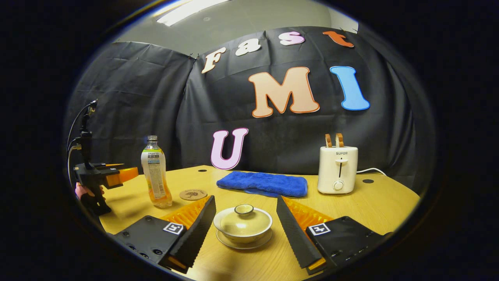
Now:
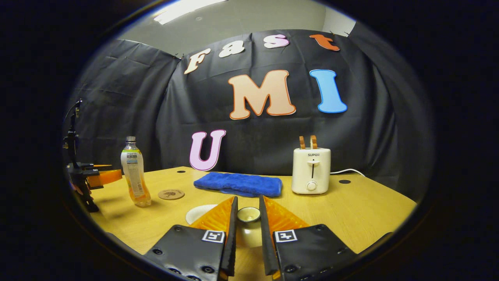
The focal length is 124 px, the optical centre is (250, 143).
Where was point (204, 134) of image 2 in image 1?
[226, 133]
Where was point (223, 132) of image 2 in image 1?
[246, 130]
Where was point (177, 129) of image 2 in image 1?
[198, 128]
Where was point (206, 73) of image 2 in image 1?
[224, 72]
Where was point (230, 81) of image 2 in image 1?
[250, 79]
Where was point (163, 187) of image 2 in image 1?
[185, 187]
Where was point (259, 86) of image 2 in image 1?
[280, 84]
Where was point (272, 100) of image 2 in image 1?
[295, 98]
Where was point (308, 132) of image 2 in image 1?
[333, 130]
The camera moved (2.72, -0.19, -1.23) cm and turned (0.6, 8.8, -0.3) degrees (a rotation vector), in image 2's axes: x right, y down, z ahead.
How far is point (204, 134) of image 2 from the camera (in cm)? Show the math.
Same point in image 1: (226, 133)
Lens distortion: small
With the camera's turn undone = (226, 133) rotated by (-0.6, -8.8, 0.3) degrees = (206, 134)
Parallax in x = 206 - 204 = 2 px, too small to triangulate
Depth ≈ 89.6 cm
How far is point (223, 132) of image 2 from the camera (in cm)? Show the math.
Same point in image 1: (246, 130)
Lens distortion: small
With the camera's turn undone = (246, 130) rotated by (-0.6, -8.8, 0.3) degrees = (227, 131)
Parallax in x = 227 - 223 = 4 px, too small to triangulate
Depth ≈ 82.1 cm
